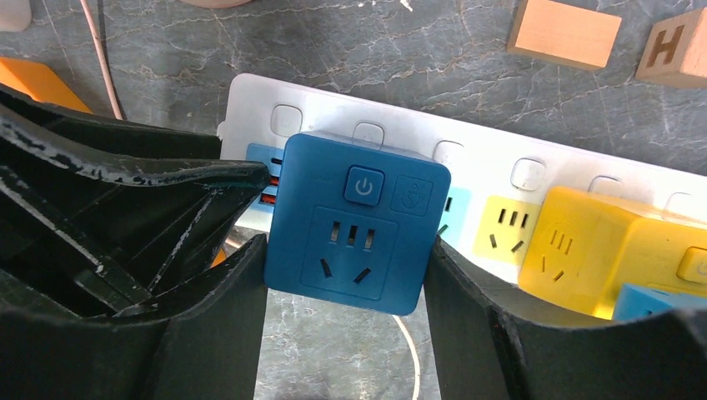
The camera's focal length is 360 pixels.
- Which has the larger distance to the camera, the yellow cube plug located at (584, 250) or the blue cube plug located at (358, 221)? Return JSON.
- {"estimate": "yellow cube plug"}
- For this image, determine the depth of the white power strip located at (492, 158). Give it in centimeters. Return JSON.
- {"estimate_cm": 18.2}
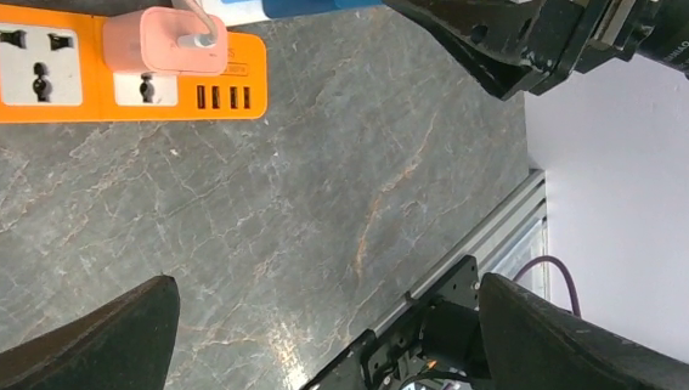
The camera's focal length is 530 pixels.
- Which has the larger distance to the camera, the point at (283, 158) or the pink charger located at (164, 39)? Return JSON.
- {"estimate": "point at (283, 158)"}
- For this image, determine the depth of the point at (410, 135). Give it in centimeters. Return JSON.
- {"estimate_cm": 49.1}
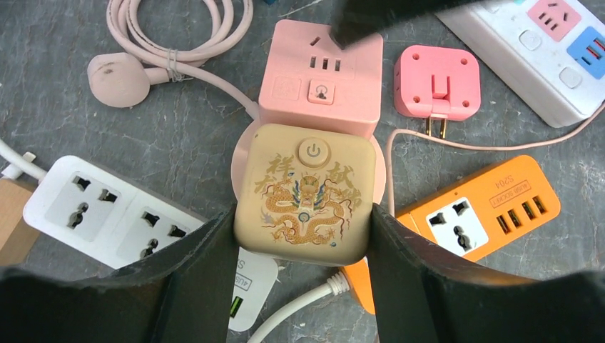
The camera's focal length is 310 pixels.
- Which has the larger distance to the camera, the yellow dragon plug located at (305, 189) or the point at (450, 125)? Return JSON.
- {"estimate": "point at (450, 125)"}
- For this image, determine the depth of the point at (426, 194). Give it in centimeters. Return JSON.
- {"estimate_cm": 24.0}
